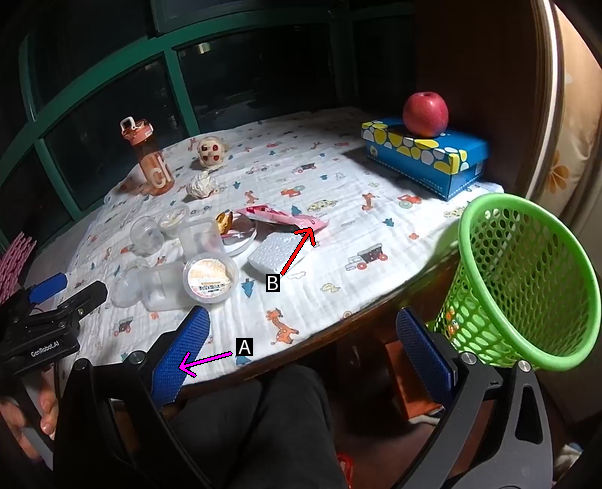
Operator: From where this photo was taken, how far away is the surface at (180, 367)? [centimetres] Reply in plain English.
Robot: Roughly 7.4 cm from the viewpoint.
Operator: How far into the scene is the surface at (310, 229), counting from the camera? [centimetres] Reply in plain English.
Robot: The surface at (310, 229) sits about 30.7 cm away.
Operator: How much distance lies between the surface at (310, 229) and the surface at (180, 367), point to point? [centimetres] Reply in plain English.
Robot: Around 25.0 cm, point to point.
